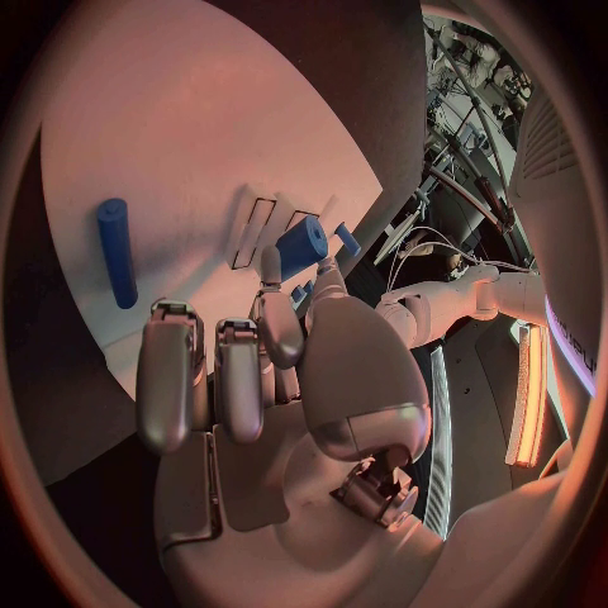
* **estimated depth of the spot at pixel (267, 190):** 0.110 m
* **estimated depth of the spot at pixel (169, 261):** 0.093 m
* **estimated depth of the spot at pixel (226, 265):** 0.142 m
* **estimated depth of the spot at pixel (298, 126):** 0.090 m
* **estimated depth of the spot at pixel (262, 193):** 0.104 m
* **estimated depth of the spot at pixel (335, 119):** 0.102 m
